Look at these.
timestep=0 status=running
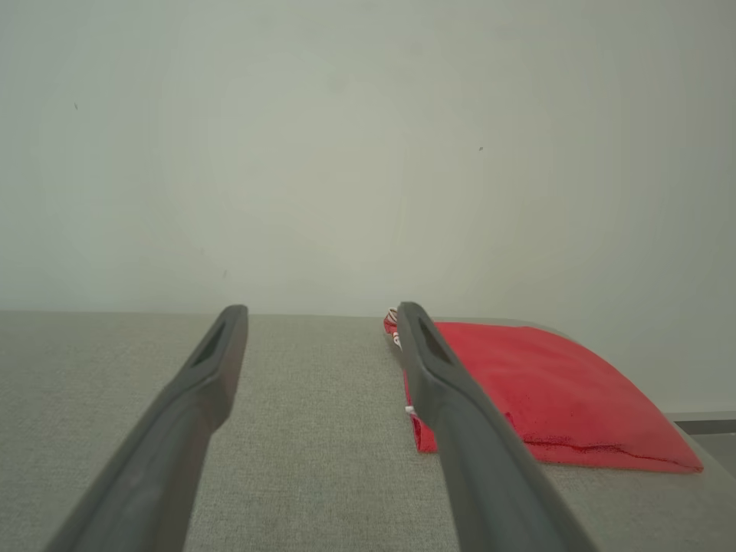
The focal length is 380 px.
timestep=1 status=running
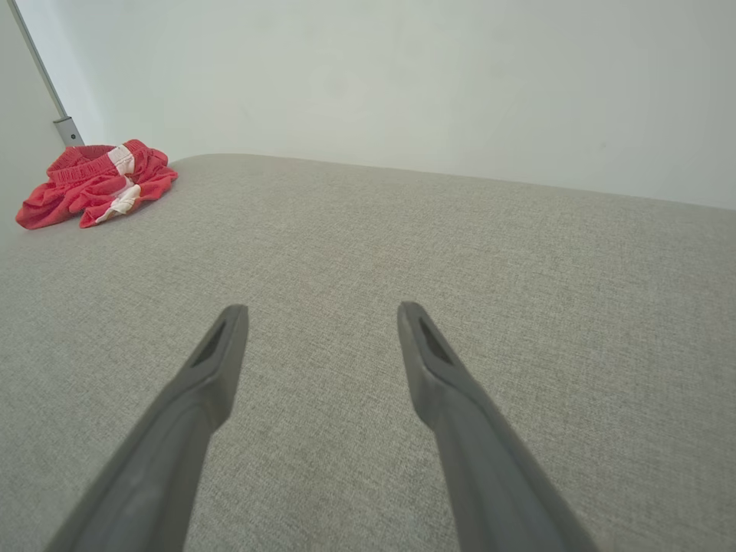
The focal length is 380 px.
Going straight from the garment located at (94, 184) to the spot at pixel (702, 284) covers 53 cm.
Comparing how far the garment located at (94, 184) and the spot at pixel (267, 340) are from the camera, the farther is the garment located at (94, 184).
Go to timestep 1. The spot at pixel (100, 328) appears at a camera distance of 24 cm.
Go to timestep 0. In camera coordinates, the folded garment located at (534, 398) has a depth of 28 cm.
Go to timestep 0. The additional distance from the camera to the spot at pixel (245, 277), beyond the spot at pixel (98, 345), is 24 cm.
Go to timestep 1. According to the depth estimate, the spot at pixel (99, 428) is 18 cm from the camera.
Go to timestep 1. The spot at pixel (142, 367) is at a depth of 21 cm.
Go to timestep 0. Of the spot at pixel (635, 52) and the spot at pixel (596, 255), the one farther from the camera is the spot at pixel (596, 255).
